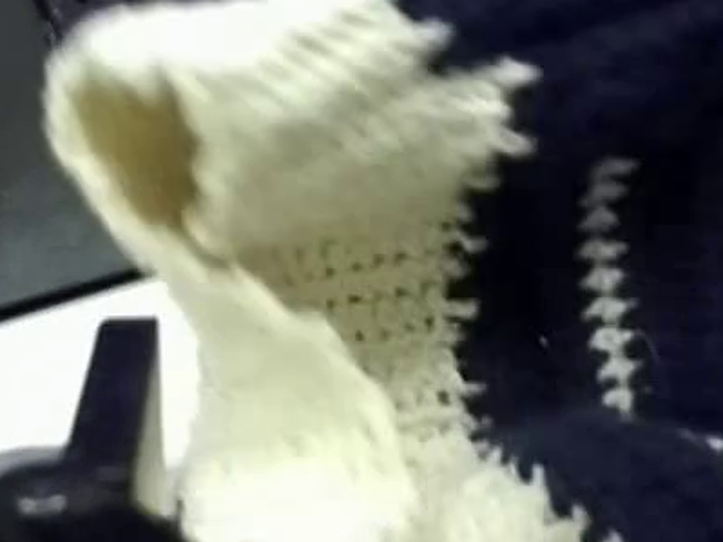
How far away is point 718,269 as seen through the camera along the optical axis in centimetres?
24.2

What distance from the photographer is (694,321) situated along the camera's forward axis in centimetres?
24.3

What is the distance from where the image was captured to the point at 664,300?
9.72 inches

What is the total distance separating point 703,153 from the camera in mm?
238

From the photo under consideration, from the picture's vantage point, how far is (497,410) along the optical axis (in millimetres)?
252

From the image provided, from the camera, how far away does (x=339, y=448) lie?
0.235 meters

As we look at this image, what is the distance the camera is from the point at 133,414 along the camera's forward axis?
131 mm

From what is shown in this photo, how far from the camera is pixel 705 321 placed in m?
0.242

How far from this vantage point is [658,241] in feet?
0.805
